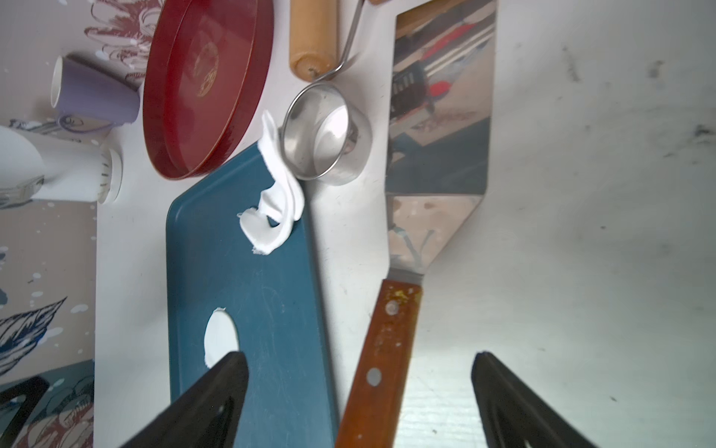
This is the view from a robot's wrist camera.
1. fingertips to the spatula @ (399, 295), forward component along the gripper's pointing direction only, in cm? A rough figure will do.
4 cm
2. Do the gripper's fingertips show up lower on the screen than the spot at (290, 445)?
No
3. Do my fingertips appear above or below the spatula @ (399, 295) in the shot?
Below
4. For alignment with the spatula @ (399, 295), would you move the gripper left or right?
Right
